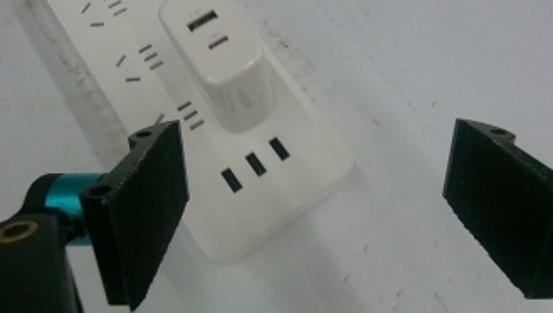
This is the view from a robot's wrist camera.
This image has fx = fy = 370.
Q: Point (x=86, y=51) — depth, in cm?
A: 20.0 cm
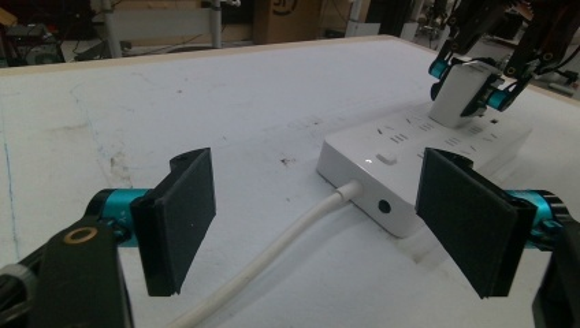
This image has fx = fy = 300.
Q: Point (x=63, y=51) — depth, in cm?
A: 197.5 cm
